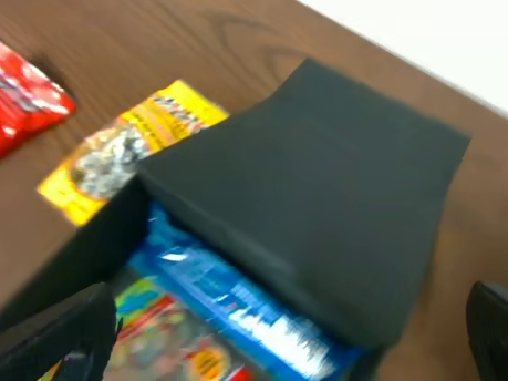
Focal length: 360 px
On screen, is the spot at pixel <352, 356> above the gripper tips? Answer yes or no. no
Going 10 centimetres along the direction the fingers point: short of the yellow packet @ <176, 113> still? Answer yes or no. yes
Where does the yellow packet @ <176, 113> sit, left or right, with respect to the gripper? left
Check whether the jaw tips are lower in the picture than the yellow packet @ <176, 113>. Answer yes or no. yes
